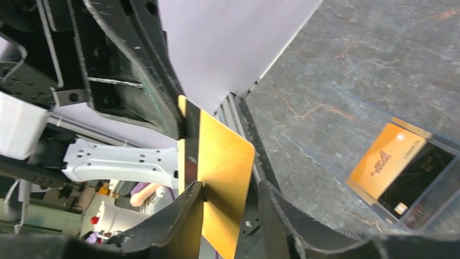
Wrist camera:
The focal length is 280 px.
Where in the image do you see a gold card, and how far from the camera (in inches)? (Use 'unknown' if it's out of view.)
(222, 172), 5 inches
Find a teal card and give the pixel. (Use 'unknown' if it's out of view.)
unknown
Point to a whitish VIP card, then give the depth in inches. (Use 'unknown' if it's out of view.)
unknown
